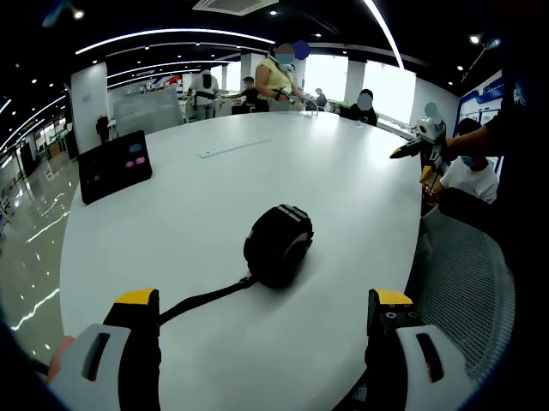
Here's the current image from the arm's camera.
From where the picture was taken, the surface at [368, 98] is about 1.6 m away.
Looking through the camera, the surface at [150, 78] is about 4.2 m away.
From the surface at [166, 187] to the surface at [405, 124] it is 5.7 m.
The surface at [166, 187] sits 0.4 m from the camera.
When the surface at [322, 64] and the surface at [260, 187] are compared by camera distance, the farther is the surface at [322, 64].
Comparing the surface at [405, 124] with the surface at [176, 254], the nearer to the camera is the surface at [176, 254].
